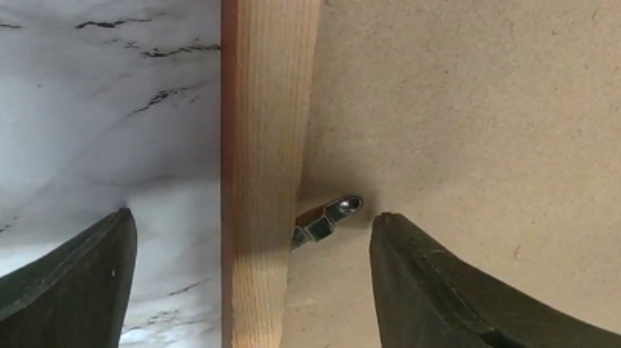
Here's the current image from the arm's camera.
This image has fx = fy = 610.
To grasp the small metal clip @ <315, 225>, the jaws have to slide right.
